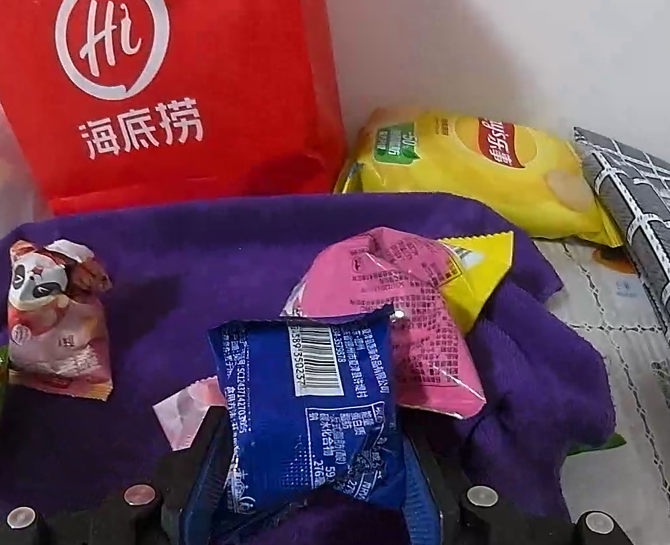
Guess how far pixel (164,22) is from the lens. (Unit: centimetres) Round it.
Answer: 17 cm.
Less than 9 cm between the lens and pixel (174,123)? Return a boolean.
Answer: False
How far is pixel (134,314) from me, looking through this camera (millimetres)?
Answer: 216 mm.
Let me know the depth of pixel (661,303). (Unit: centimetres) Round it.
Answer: 16 cm.
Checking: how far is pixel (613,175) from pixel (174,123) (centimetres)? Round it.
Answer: 26 cm.
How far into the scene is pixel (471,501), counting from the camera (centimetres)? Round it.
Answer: 7 cm.
